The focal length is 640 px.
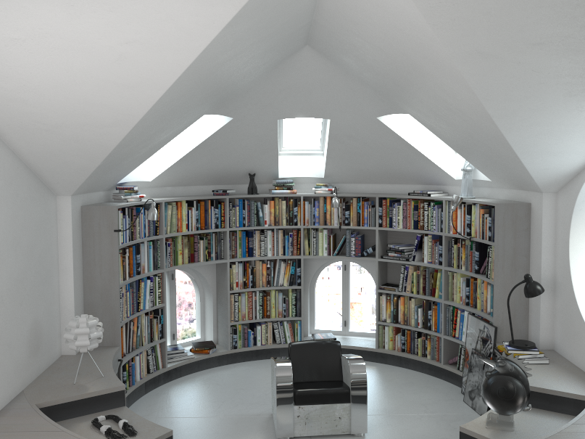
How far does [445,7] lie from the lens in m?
3.27

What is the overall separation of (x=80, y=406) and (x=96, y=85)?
8.33 feet

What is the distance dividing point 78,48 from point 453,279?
193 inches

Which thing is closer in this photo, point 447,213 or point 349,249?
point 447,213

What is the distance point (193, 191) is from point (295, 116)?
66.2 inches

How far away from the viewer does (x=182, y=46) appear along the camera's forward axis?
3.58 metres

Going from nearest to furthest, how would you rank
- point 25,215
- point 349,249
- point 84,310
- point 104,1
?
point 104,1, point 25,215, point 84,310, point 349,249

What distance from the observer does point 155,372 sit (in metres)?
7.07

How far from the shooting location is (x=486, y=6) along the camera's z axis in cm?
326

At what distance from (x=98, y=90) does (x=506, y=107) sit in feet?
8.82

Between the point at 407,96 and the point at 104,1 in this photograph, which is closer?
the point at 104,1

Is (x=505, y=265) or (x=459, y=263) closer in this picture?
(x=505, y=265)

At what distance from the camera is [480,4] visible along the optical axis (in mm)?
3249

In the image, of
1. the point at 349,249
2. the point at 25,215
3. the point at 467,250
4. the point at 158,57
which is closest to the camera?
the point at 158,57

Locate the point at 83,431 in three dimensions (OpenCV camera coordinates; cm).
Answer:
(-153, 155, 475)

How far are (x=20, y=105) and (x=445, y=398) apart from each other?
495 centimetres

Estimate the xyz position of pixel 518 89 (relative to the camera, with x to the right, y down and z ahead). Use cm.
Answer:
(145, -83, 409)

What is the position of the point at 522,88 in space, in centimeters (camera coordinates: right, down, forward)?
(147, -83, 408)

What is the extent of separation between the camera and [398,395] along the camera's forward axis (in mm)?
6834

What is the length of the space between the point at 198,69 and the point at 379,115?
3.01 m

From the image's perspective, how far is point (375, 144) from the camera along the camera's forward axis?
7210 millimetres

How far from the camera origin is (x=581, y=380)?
5.24 m

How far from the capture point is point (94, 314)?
6244 mm
